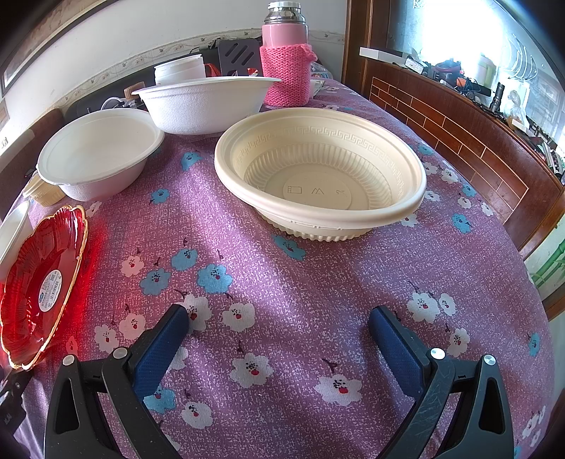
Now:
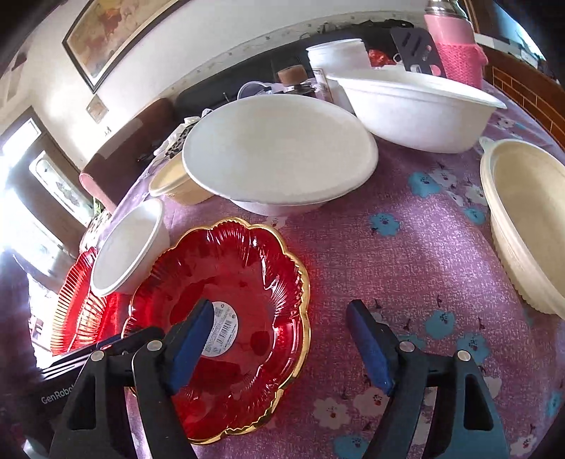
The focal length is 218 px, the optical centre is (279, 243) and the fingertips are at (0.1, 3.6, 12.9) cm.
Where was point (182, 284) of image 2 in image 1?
[35, 263]
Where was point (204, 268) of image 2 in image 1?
[47, 248]
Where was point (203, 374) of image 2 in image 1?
[43, 323]
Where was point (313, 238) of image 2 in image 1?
[111, 214]
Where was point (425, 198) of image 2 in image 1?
[187, 170]
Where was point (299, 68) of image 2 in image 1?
[139, 85]
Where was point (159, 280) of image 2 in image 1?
[21, 261]
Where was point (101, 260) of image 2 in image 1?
out of view
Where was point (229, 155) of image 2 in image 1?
[72, 159]
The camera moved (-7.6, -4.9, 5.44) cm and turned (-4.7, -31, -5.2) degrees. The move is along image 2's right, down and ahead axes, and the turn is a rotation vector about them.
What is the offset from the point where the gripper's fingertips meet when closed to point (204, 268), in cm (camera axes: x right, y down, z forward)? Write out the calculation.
Match in image 1: (47, 248)
Lens distortion: too large to triangulate
Estimated depth ≈ 16.9 cm
Right of the camera ≈ -6.1 cm
Down from the camera ≈ 2.1 cm
From the fingertips = (right, down, depth) - fingertips = (-6.1, 2.1, 16.9) - (0.1, 3.6, 12.9) = (-6.2, -1.5, 4.0) cm
Would the fingertips close on that exact spot? no
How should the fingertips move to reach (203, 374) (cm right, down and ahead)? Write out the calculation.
Match in image 1: (43, 323)
Lens distortion: noticeable, but triangulation still works here
With the camera's turn undone = (43, 323) rotated by (4.7, 31, 5.2) degrees = (214, 272)
Shift in y = 272 - 374 = -102 px
Pixels from centre = 272 - 243 = 29 px
Depth = (focal length × move down - pixels from centre × move ahead) / shift = (218 × (-4.9) - 29 × 5.44) / (-102) = (-1068.2 - 157.76) / (-102) = -1225.96 / (-102) = 12.0 cm
Right of the camera ≈ -5.1 cm
Down from the camera ≈ 8.8 cm
From the fingertips = (right, down, depth) - fingertips = (-5.1, 8.8, 12.0) - (0.1, 3.6, 12.9) = (-5.2, 5.2, -0.9) cm
Would the fingertips close on that exact spot? no
